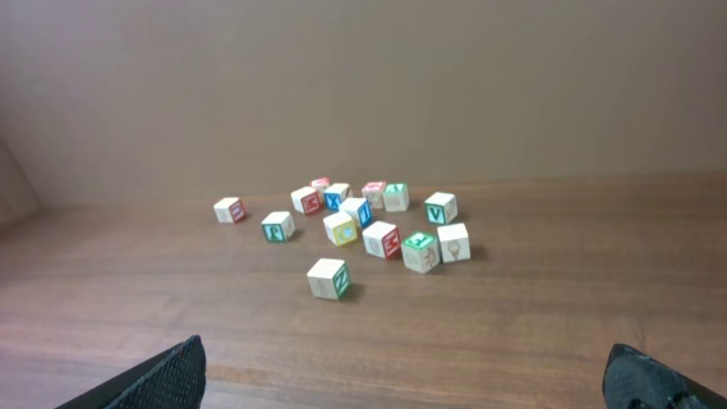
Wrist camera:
Operator: Distance of the neighbour cube @ column 339, row 224 from the lens? (in centimetres) Round it.
Robot: approximately 51 centimeters
Operator: Give your best guess for how wide the cat cube @ column 418, row 248 is. (in centimetres) Round it.
Robot: approximately 4 centimeters
Operator: In this picture, how far from the camera is the cat cube @ column 418, row 248? (in centimetres) Round it.
Robot: approximately 43 centimeters
Operator: How much is the distance from the cat cube @ column 418, row 248 to the neighbour cube @ column 339, row 224? (in centimetres) Round it.
Robot: approximately 13 centimeters
